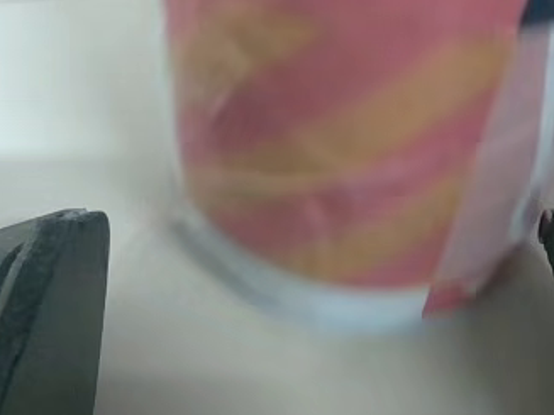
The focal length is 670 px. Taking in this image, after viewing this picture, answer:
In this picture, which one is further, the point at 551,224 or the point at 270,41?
the point at 551,224

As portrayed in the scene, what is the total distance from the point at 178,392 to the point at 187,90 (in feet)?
0.14

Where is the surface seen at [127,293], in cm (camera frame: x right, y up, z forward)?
(-2.3, -1.3, 10.2)

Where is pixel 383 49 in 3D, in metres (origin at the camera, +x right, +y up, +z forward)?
(0.010, 0.015, 0.064)

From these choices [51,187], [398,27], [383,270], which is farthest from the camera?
[51,187]

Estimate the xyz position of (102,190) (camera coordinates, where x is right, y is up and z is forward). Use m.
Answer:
(-0.030, 0.003, 0.114)

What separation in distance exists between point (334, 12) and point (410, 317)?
51mm

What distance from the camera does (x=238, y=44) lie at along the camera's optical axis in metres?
0.07

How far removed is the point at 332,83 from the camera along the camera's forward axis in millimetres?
68

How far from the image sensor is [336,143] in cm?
7.3

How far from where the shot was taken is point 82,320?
0.08 metres

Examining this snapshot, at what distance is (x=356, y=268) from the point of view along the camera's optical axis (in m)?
0.09

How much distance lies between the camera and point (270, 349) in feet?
0.31

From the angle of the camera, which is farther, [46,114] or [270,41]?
[46,114]

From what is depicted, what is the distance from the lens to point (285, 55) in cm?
6.8

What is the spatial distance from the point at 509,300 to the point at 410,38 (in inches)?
2.06

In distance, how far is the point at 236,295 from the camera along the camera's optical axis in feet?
0.33

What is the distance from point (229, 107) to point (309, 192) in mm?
14

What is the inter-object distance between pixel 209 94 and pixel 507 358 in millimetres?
56

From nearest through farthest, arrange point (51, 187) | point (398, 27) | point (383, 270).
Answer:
point (398, 27) < point (383, 270) < point (51, 187)

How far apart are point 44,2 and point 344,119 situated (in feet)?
0.37

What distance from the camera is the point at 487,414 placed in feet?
0.29
